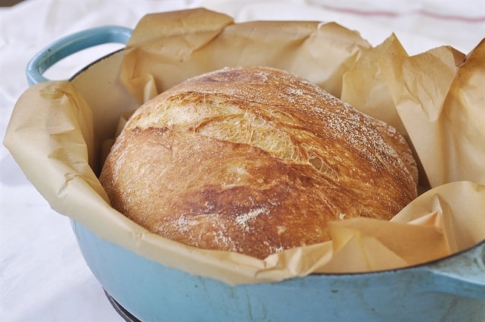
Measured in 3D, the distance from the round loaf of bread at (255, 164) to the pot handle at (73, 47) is 9.2 inches.
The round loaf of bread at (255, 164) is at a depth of 23.9 inches.
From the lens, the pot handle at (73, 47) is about 29.6 inches away.
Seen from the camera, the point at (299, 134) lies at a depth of 24.8 inches.
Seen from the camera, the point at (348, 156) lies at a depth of 24.9 inches.
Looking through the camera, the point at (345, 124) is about 25.9 inches away.
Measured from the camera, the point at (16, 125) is 24.3 inches away.
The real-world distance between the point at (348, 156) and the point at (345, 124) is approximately 1.4 inches.
